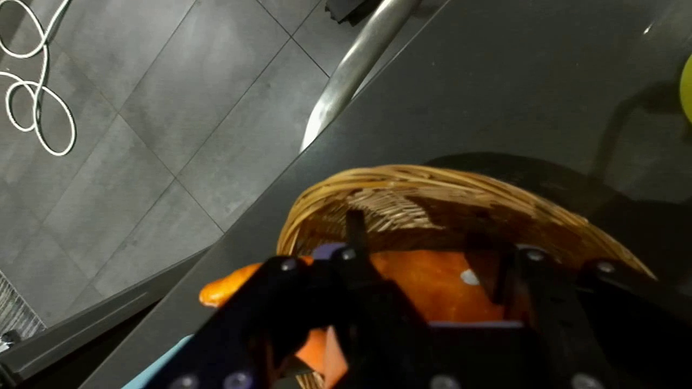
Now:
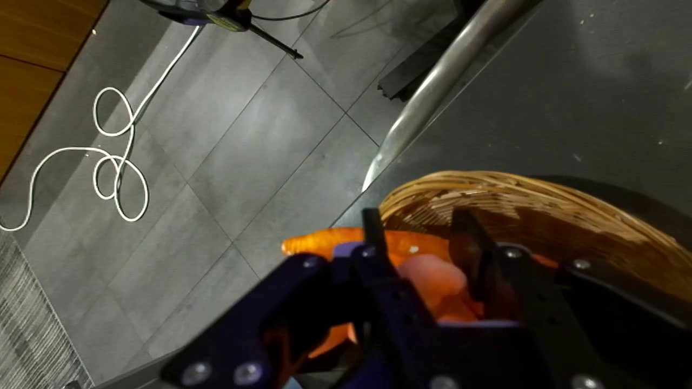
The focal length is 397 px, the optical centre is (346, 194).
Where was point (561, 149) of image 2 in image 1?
[508, 117]
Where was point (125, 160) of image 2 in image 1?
[42, 86]
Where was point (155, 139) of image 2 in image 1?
[75, 62]
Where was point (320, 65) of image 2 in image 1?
out of view
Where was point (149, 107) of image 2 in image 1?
[63, 24]
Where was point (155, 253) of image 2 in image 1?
[91, 190]
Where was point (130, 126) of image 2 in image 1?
[42, 46]
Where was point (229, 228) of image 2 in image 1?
[171, 162]
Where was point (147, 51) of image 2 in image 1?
out of view
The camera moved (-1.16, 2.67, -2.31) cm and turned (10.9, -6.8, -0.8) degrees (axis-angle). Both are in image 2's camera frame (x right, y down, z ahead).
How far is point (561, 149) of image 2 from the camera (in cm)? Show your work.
Match in image 1: (508, 117)
Lens distortion: small
Without the rotation = (508, 117) rotated by (-10.9, 6.8, 0.8) degrees = (563, 194)
Parallax in y = 194 - 149 = 45 px
Pixels from centre = 194 - 194 = 0 px
Depth = (focal length * move down - pixels from centre * move ahead) / parallax = (397 * 2.67 - 0 * (-2.31)) / 45 = (1059.99 - 0) / 45 = 1059.99 / 45 = 23.6 cm
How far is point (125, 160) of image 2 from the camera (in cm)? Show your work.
Match in image 1: (42, 86)
Lens distortion: small
Without the rotation = (42, 86) rotated by (-10.9, 6.8, 0.8) degrees = (120, 166)
Parallax in y = 166 - 160 = 6 px, too small to triangulate
Estimated depth ≈ 161.7 cm
